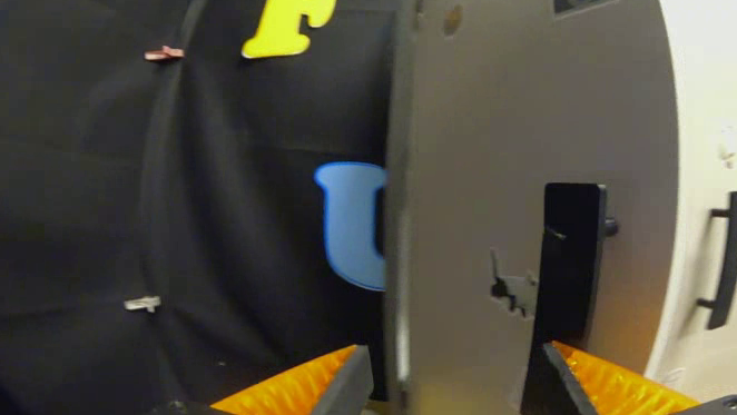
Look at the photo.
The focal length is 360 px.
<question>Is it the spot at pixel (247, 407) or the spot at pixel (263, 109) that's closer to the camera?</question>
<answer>spot at pixel (247, 407)</answer>
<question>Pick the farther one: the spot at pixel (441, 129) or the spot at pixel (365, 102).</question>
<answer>spot at pixel (365, 102)</answer>
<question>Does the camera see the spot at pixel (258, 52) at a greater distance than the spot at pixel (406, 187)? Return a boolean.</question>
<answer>True</answer>
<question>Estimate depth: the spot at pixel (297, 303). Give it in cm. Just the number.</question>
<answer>84.3</answer>
